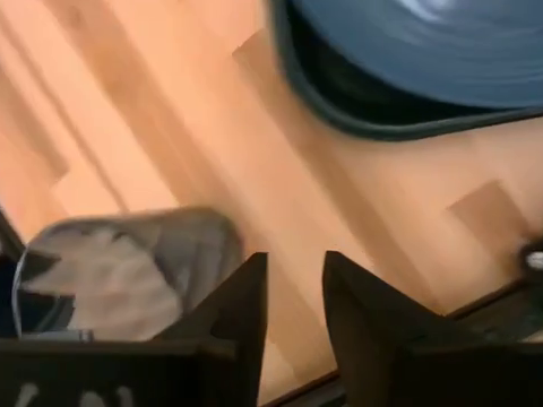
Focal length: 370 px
point column 498, row 303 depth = 22.6 centimeters.
point column 368, row 375 observed depth = 7.3 centimeters.
nearer the camera, point column 531, row 76 or point column 348, row 294 = Point column 348, row 294.
nearer to lens (point column 441, row 35 / point column 227, row 256) = Point column 441, row 35.
camera range to point column 348, row 278 = 8.5 centimeters.
point column 348, row 294 to point column 498, row 303 straight line = 19.3 centimeters.
